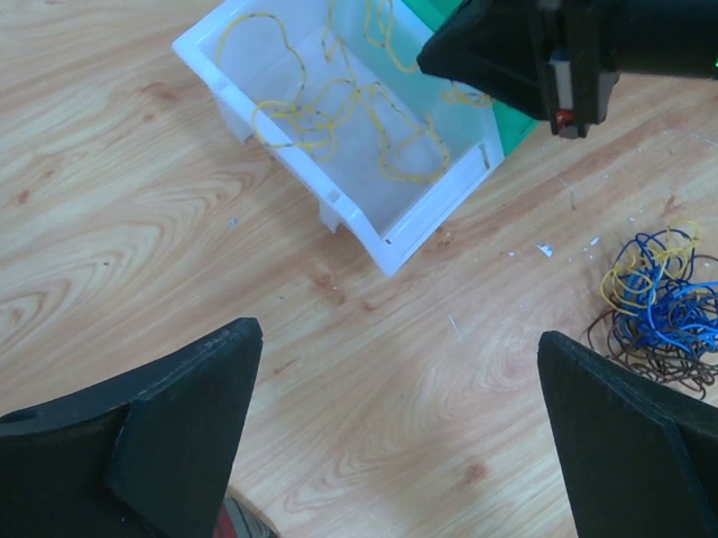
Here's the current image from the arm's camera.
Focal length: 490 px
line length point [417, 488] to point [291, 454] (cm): 9.2
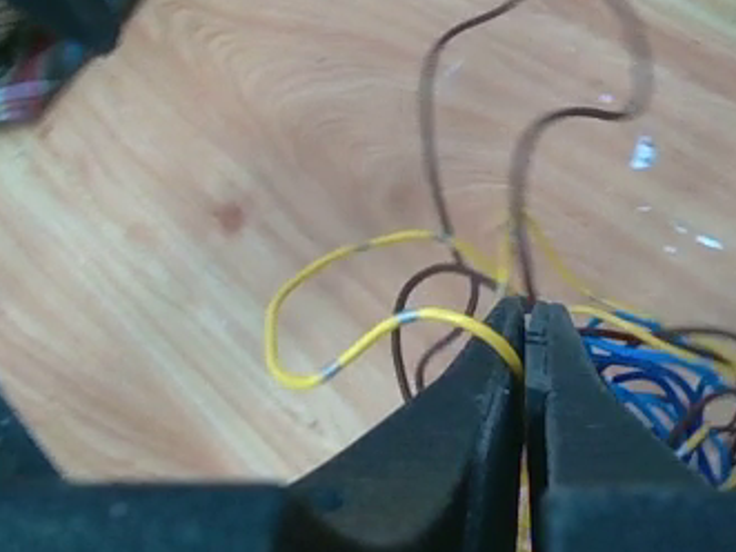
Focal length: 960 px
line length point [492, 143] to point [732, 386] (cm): 13.2
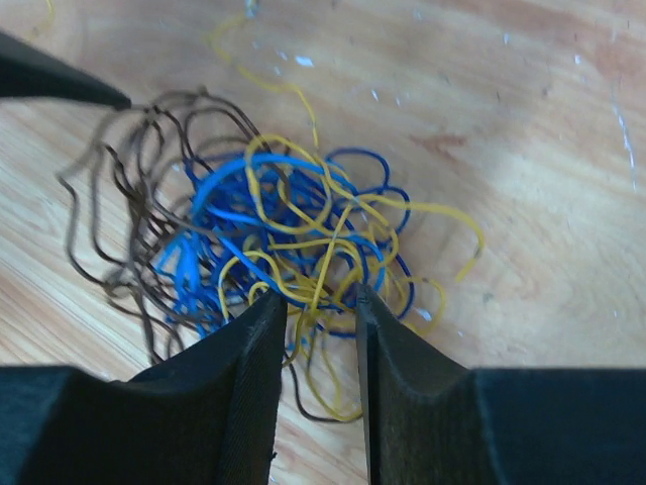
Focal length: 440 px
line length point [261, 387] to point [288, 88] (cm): 14.6
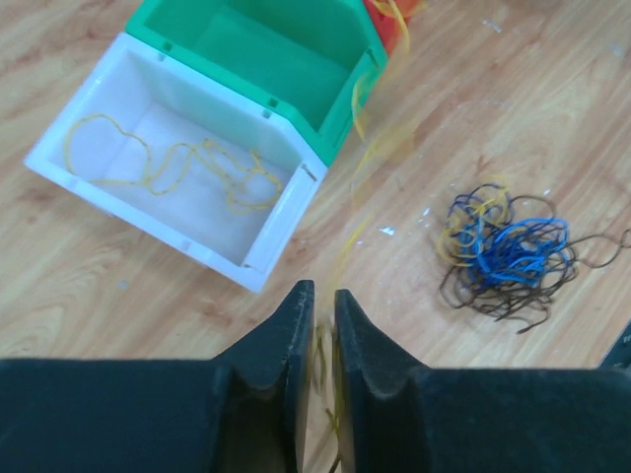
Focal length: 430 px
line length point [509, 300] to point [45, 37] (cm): 48.4
